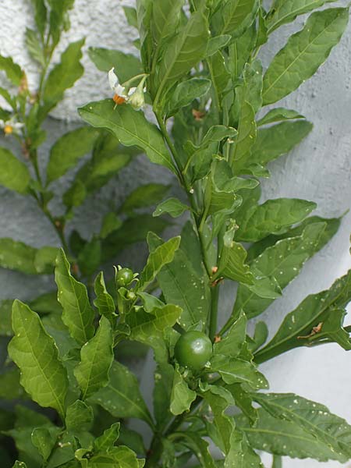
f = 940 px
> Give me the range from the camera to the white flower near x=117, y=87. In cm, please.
36.0 centimeters
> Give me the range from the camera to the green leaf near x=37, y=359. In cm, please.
36.0 centimeters
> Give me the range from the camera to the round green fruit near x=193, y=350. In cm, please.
35.6 centimeters
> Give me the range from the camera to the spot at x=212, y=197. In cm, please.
35.9 centimeters
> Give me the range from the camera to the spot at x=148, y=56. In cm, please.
34.0 centimeters
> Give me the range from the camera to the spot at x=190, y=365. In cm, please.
35.8 centimeters
